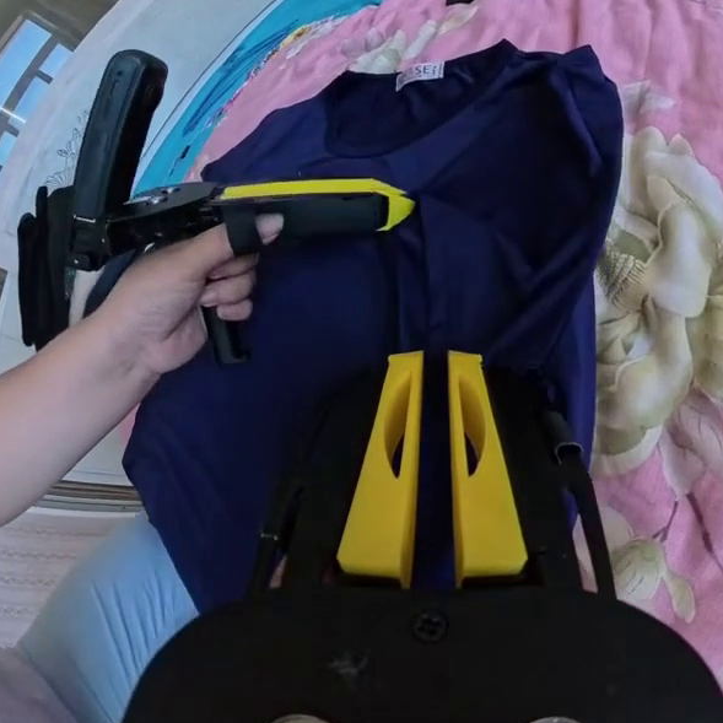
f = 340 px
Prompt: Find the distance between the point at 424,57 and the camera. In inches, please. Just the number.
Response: 10.2

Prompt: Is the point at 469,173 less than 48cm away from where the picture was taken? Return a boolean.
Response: true

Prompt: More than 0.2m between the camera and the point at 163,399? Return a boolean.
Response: true

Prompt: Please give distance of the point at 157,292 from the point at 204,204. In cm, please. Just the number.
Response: 5.1

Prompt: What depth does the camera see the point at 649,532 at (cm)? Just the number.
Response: 9.8

